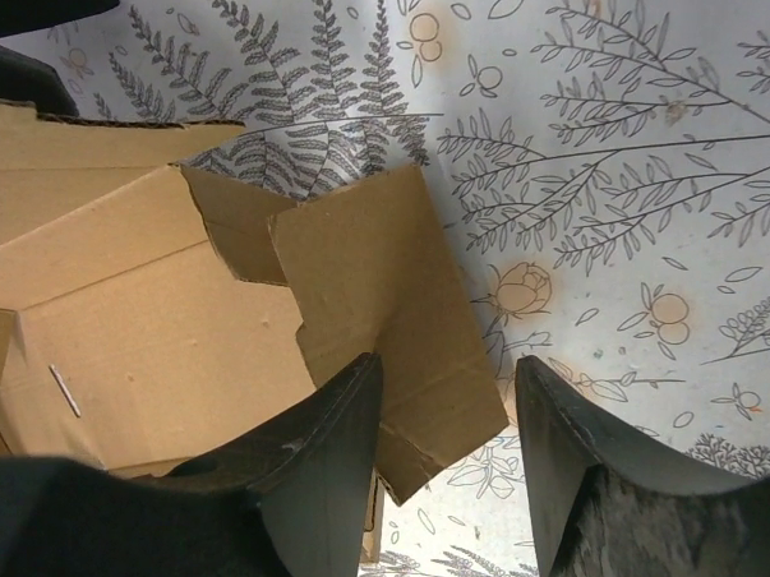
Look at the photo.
How much lateral travel brings the tool tip in line with the box at pixel x=142, y=300?
A) right by 13.0 cm B) left by 13.0 cm
=> B) left by 13.0 cm
Given the gripper's current pointing direction, how far ahead of the fingertips is the box at pixel x=142, y=300?
A) 6.7 cm B) 10.7 cm
=> A) 6.7 cm
